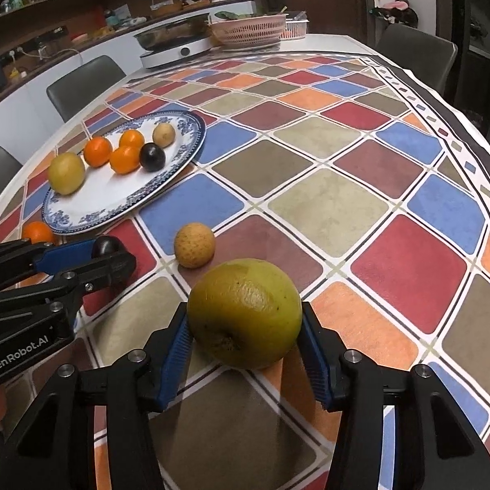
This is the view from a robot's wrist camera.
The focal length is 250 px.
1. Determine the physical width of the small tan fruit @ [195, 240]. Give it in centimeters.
2.5
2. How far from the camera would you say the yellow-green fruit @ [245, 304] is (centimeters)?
8.5
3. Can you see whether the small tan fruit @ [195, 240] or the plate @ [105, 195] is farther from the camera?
plate
